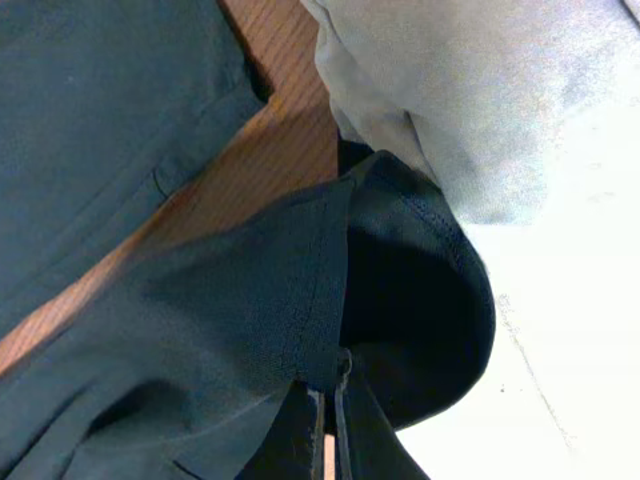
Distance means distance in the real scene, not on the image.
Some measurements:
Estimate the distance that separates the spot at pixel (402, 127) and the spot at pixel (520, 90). Approximately 3.8cm.
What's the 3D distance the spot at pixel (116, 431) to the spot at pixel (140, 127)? About 16.9cm apart.
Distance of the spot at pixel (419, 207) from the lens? 15.1cm.
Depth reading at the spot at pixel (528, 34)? Maybe 11.8cm.
